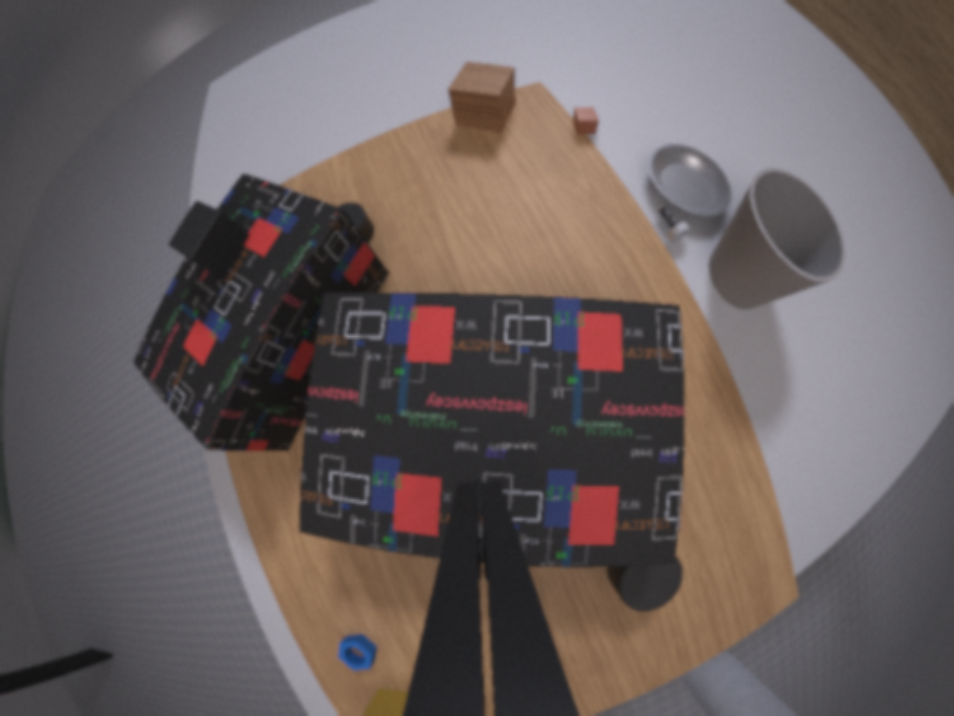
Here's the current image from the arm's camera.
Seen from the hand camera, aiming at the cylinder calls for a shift down.
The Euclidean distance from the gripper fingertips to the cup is 0.29 m.
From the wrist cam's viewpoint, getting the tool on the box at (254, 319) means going up.
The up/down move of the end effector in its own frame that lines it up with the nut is 0.21 m down.
